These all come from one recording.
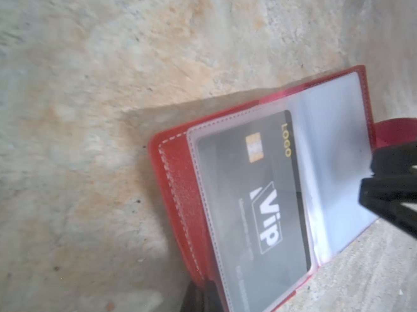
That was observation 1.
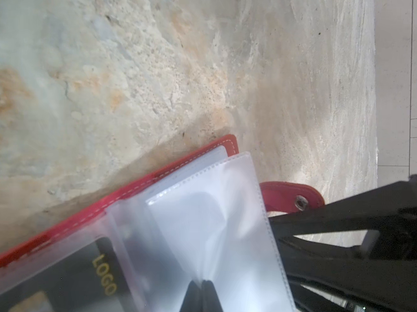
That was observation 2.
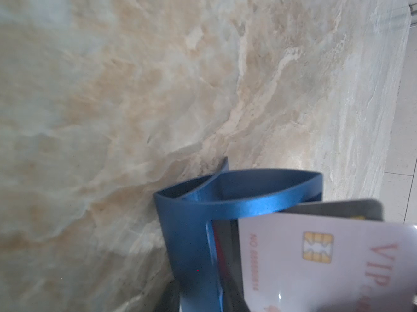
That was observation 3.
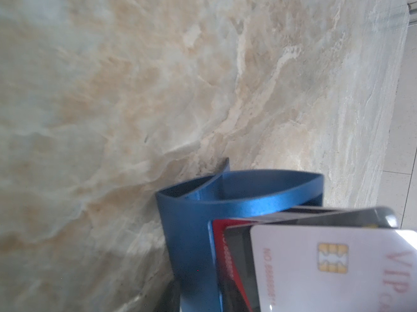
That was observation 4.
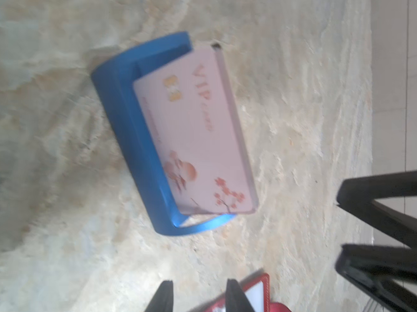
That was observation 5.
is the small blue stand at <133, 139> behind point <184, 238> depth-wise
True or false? false
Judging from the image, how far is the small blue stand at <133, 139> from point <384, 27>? around 0.674 m
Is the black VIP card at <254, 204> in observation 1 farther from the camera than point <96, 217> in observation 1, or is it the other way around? the black VIP card at <254, 204> in observation 1
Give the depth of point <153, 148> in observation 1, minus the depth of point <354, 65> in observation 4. -0.162 m
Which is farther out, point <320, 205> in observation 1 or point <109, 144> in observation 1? point <320, 205> in observation 1
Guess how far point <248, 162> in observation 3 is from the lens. around 0.121 m
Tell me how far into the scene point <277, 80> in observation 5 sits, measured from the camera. around 0.250 m
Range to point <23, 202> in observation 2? around 0.062 m
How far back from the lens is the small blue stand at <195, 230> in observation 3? around 0.073 m
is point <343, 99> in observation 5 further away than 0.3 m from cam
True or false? true
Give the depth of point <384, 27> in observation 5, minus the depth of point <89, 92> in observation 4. 0.473 m
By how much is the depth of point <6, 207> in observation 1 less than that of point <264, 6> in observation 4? 0.055 m
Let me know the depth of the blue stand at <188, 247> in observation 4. around 0.078 m
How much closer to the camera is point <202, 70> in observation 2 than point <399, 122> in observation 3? 0.425 m
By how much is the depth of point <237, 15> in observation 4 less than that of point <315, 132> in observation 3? 0.081 m
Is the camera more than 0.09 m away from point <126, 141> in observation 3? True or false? false
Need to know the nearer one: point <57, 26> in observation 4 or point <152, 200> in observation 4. point <57, 26> in observation 4
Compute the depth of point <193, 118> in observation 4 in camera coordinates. around 0.090 m
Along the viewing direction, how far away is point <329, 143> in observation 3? around 0.211 m
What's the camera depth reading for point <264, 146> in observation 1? around 0.102 m
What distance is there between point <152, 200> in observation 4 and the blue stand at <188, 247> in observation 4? around 0.021 m
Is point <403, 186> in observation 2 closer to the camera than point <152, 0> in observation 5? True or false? true
